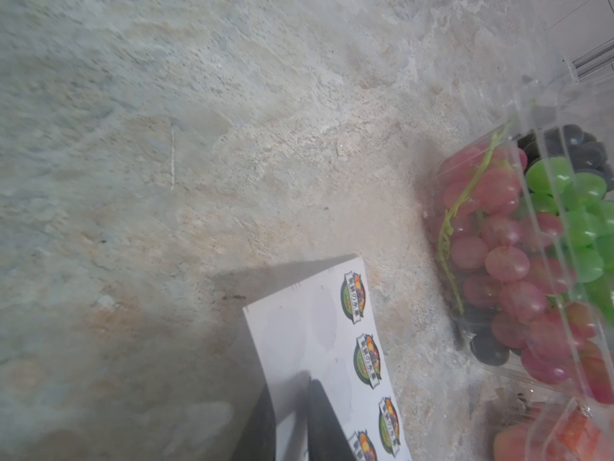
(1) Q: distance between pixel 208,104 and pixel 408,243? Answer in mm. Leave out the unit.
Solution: 127
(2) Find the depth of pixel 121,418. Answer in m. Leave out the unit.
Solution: 0.070
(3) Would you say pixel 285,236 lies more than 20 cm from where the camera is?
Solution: no
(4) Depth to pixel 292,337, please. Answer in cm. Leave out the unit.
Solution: 9.1
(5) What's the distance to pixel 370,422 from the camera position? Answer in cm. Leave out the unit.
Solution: 10.6
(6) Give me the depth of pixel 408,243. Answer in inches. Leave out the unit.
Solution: 6.2
